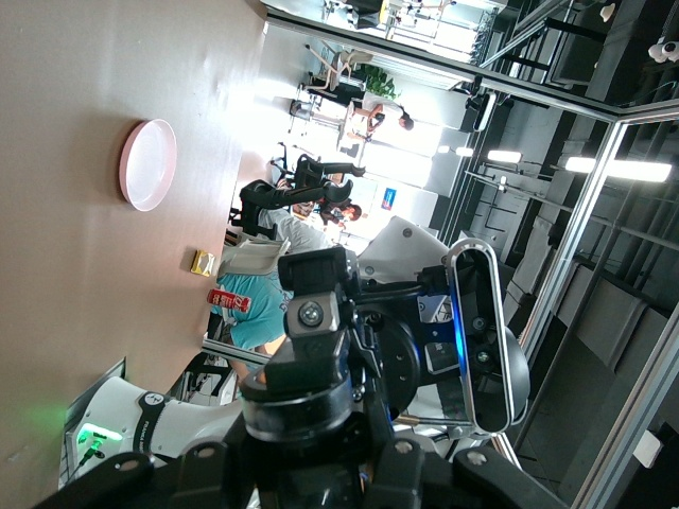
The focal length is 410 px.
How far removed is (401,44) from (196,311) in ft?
3.567

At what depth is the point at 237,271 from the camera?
184.1 centimetres

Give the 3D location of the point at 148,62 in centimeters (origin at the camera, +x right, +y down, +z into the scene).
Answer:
(-34.4, -34.8, 72.0)

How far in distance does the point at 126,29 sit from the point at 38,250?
0.370m

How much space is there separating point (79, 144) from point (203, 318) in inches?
35.13

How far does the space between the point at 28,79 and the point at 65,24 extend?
0.311ft

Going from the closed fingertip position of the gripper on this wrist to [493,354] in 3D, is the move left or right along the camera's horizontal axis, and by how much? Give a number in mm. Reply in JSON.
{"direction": "right", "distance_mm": 87}

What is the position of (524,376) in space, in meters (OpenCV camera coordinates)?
(0.101, 0.066, 0.227)

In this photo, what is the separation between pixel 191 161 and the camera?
0.999 meters

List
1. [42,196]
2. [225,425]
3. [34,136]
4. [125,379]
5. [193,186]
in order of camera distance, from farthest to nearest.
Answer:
[193,186]
[125,379]
[225,425]
[42,196]
[34,136]

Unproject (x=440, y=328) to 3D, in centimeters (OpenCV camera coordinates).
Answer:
(5.7, 4.0, 23.8)

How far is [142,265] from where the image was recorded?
2.933ft

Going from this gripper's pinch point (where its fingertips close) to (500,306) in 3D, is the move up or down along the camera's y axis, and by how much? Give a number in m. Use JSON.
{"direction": "up", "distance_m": 0.038}

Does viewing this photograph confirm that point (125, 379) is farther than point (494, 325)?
Yes

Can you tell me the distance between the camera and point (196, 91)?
92.9 centimetres

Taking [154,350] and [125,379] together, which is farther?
[154,350]

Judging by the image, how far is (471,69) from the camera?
129.1 centimetres

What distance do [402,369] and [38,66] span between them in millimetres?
575

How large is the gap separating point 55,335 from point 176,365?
63.8 cm

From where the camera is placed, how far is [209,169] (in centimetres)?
112.4

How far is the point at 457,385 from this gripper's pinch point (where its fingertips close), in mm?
95

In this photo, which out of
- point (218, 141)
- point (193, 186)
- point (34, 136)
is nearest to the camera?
point (34, 136)

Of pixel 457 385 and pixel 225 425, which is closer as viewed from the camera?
pixel 457 385

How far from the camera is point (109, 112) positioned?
0.656 m

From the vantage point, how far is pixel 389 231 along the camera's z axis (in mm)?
291

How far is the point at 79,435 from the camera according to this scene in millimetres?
778

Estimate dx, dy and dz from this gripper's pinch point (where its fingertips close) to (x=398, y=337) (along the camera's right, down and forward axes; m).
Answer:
(0.043, -0.016, 0.076)
